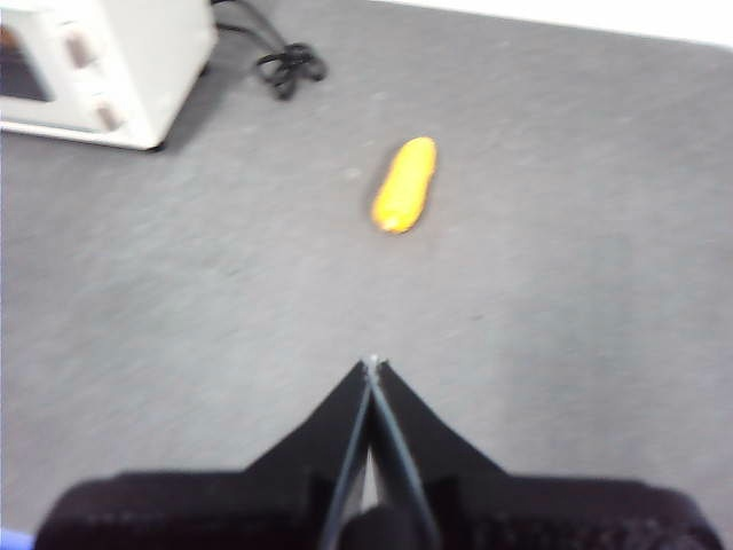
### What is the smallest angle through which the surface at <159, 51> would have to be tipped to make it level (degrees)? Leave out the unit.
88

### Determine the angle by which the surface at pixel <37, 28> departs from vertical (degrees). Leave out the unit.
0

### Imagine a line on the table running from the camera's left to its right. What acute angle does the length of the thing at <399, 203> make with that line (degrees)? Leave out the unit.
68

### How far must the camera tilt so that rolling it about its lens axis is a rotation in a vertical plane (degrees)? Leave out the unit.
57

